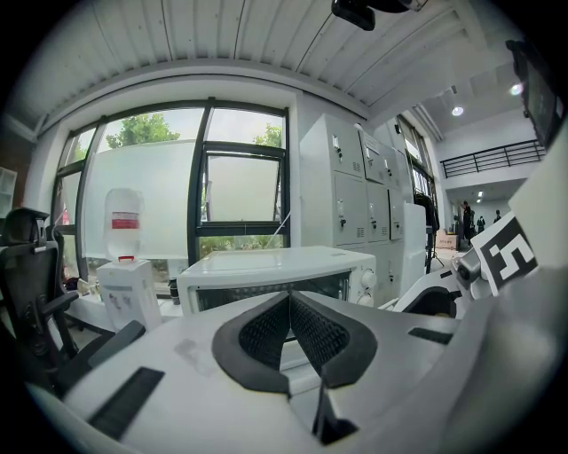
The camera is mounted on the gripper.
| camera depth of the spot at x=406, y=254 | 100.4 cm. |
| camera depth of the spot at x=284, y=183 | 135.2 cm. |
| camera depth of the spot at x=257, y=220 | 139.0 cm. |
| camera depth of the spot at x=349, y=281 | 28.1 cm. |
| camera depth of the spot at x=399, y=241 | 98.0 cm. |
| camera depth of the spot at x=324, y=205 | 79.6 cm. |
